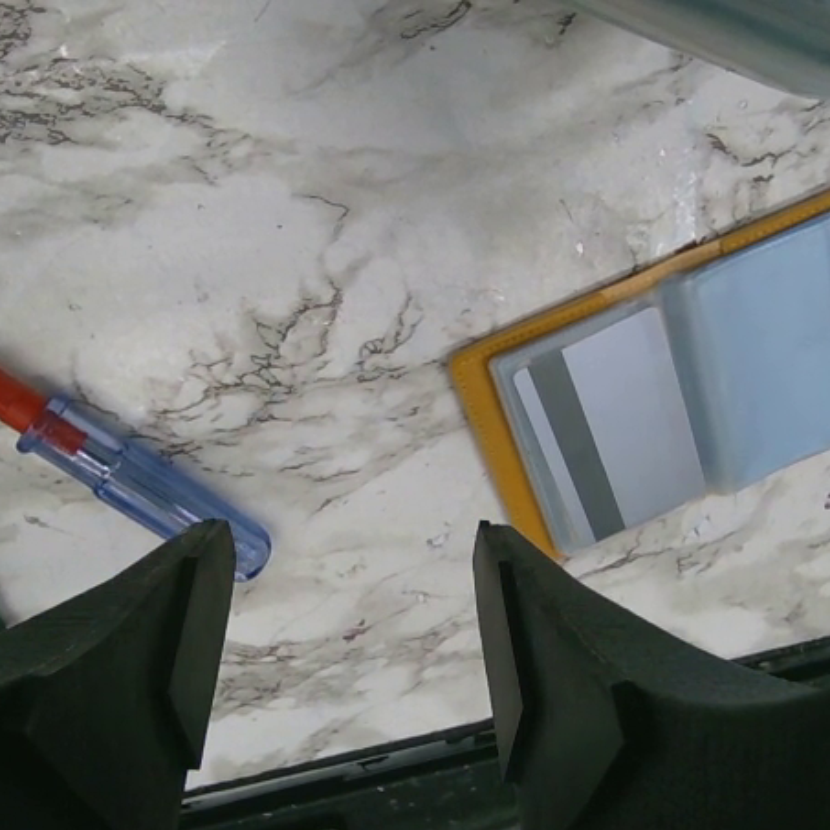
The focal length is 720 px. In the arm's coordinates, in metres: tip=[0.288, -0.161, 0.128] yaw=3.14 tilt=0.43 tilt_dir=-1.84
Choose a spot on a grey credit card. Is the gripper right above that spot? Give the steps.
Grey credit card: at (592, 402)
Spot straight below the gripper: (326, 357)
Error right in the picture ≈ 0.093 m
Error up in the picture ≈ -0.017 m
Picture right, in the arm's axes = (cos(yaw), sin(yaw)) = (cos(3.14), sin(3.14)) = (-1.000, 0.002)
Picture up, in the arm's axes = (-sin(yaw), cos(yaw)) = (-0.002, -1.000)
Move = error right × picture right + error up × picture up = 0.093 × (-1.000, 0.002) + (-0.017) × (-0.002, -1.000) = (-0.093, 0.017) m
New position = tip + move = (0.288, -0.161) + (-0.093, 0.017) = (0.195, -0.144) m
Distance to move = √((-0.093)² + 0.017²) = 0.095 m
Lined up (within 0.02 m)? 0.095 ≥ 0.02, so no
